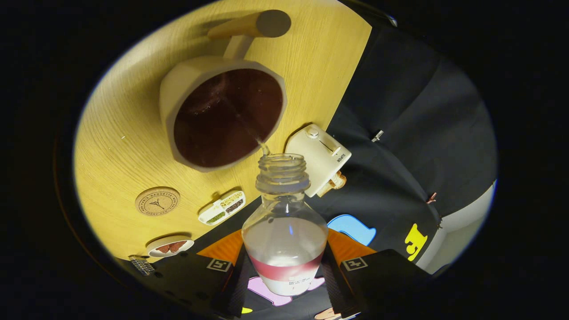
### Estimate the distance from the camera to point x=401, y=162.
83.0 centimeters.

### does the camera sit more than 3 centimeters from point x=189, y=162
Yes

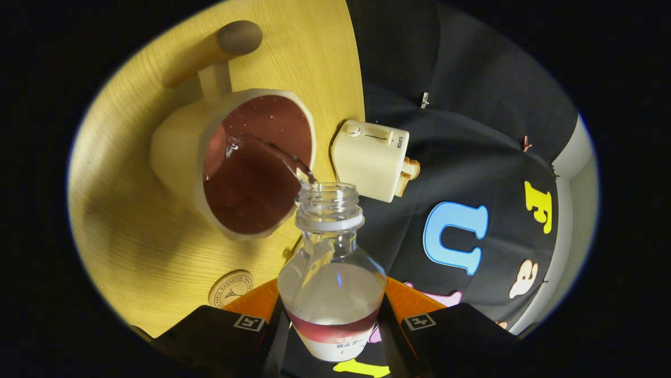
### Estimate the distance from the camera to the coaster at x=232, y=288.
18.7 centimeters.

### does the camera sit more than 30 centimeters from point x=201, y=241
No

